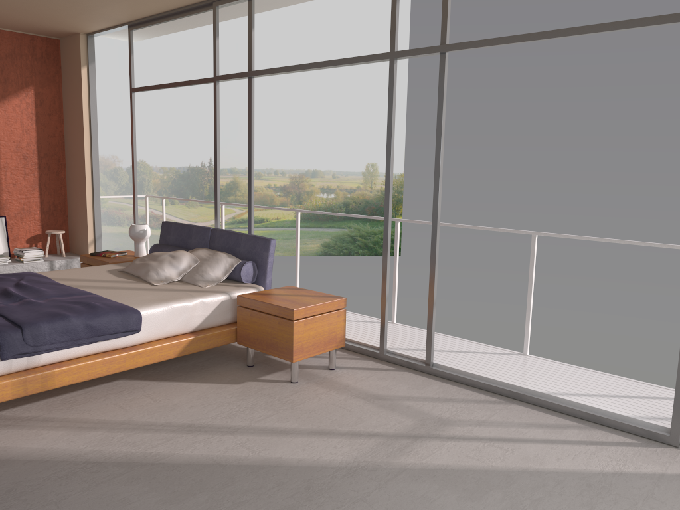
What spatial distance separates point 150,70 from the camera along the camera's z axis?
23.5 metres

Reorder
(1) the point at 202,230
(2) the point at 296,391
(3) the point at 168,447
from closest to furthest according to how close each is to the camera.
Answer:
(3) the point at 168,447 < (2) the point at 296,391 < (1) the point at 202,230

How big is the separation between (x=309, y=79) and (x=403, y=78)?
399 centimetres

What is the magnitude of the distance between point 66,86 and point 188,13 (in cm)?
271

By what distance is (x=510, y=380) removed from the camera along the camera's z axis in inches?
165

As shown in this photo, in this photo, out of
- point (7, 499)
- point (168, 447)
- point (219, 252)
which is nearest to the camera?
point (7, 499)

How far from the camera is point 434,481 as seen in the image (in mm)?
2967

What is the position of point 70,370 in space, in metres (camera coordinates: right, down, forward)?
(-1.67, 0.72, 3.63)

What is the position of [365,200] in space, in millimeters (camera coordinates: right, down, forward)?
(1110, -2349, 25556)

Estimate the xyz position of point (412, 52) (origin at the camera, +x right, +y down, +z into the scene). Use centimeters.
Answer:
(53, -149, 433)

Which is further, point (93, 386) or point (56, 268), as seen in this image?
point (56, 268)

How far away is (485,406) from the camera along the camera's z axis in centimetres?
393

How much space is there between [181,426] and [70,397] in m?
0.94

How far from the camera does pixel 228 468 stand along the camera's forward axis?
3048 mm

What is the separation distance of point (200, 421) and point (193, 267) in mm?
1722

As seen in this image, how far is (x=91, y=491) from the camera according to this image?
2803 mm

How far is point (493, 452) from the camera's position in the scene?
10.8 ft

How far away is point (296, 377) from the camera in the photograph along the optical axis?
4.25 meters

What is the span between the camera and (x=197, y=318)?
4.38 meters

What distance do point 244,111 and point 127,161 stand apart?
511 cm

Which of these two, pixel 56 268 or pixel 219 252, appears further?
pixel 56 268

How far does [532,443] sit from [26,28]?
744cm

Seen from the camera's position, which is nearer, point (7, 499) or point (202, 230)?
point (7, 499)
